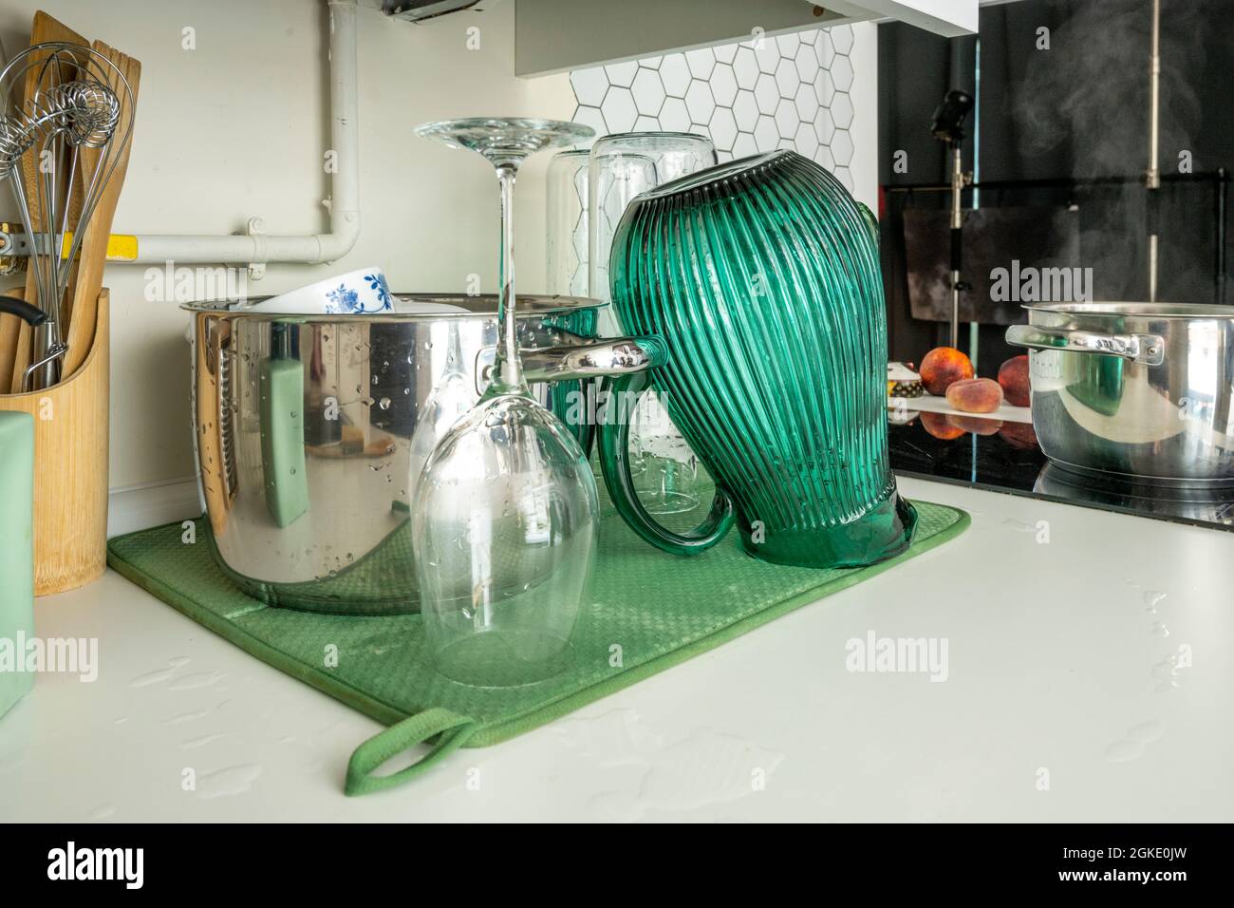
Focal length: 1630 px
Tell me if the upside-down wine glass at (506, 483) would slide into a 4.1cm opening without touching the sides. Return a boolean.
false
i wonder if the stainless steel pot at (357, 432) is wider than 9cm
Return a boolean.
true
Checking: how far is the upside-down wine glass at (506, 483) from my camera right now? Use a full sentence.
The depth of the upside-down wine glass at (506, 483) is 69.1cm.
